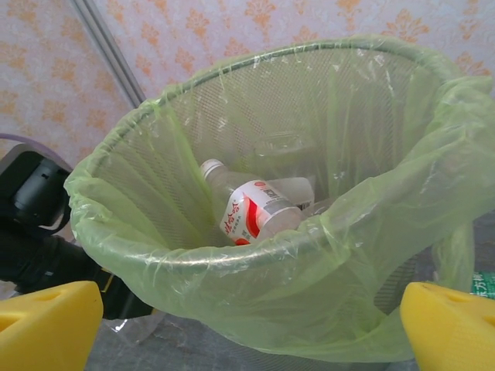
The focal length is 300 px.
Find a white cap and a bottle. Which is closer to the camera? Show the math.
White cap: pixel (212, 164), depth ≈ 33.9 cm
Bottle: pixel (251, 210), depth ≈ 27.6 cm
Compare the depths: 27.6 < 33.9
Closer to the camera: bottle
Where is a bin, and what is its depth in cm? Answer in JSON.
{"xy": [397, 127], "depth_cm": 24.7}
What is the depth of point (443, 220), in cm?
10.9
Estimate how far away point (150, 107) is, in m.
0.294
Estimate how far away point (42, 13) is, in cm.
62.0
